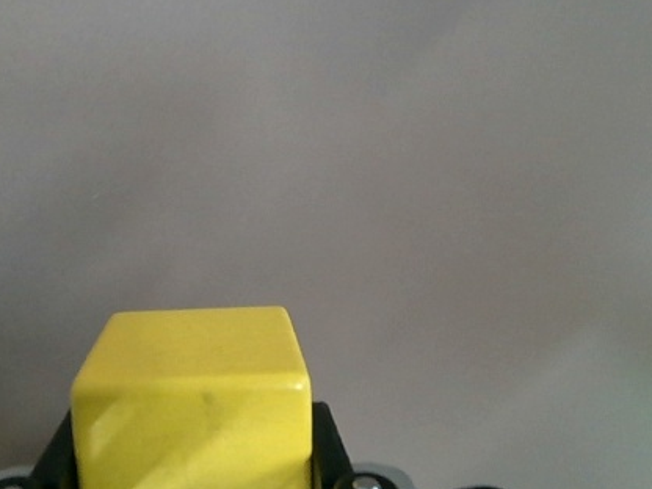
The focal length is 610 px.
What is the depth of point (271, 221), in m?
0.352
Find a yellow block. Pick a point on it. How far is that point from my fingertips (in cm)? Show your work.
Where the fingertips would meet: at (200, 430), depth ~ 16.4 cm
Yellow block: at (190, 398), depth ~ 12.9 cm
Ahead = object depth - fingertip depth = 12.9 - 16.4 = -3.5 cm
Right of the fingertips ~ 0.0 cm
Down from the fingertips ~ -1.9 cm
Total distance = sqrt(ahead**2 + right**2 + down**2) = sqrt((-3.5)**2 + 0.0**2 + (-1.9)**2) = 4.0 cm
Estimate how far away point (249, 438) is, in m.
0.130
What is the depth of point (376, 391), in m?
0.408
